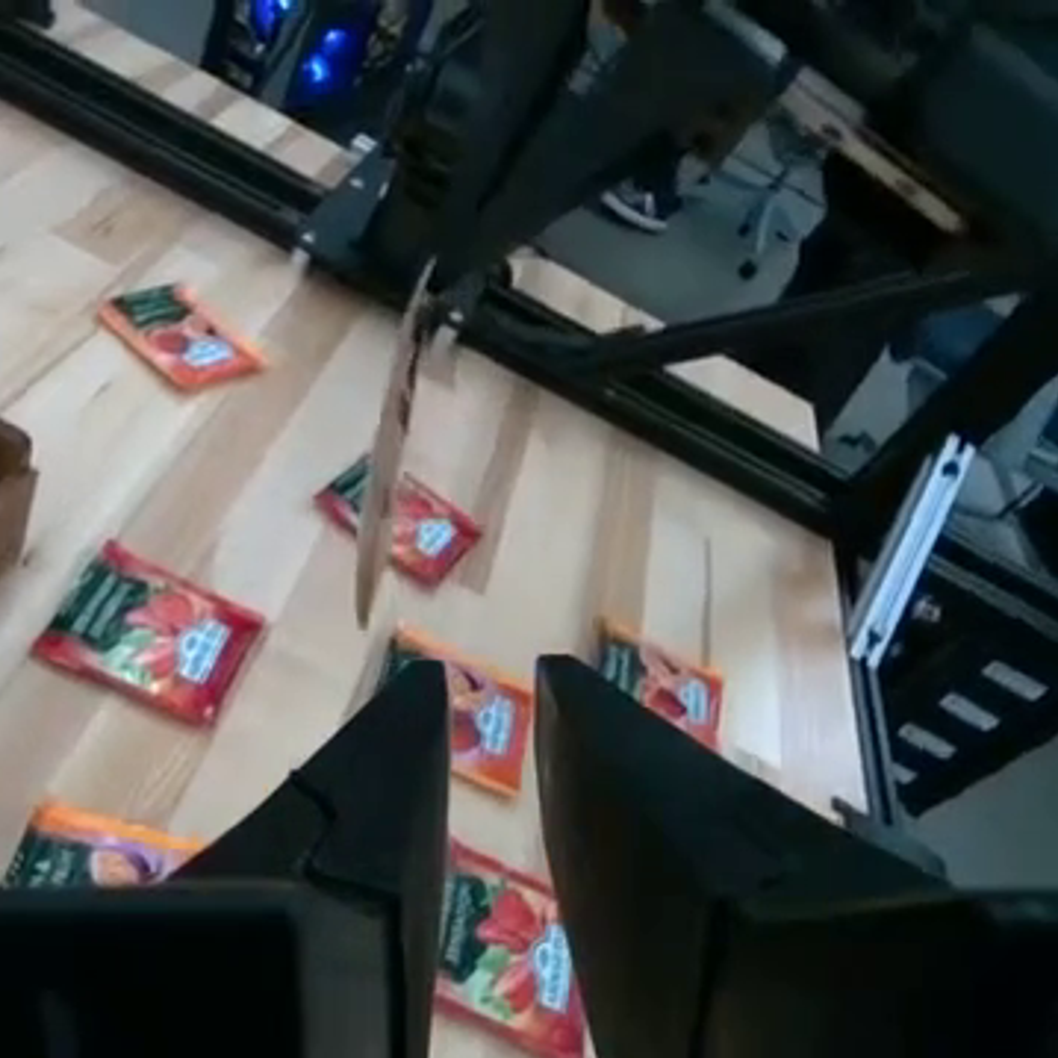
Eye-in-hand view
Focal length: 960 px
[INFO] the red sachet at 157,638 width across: 74mm
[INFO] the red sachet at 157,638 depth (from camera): 386mm
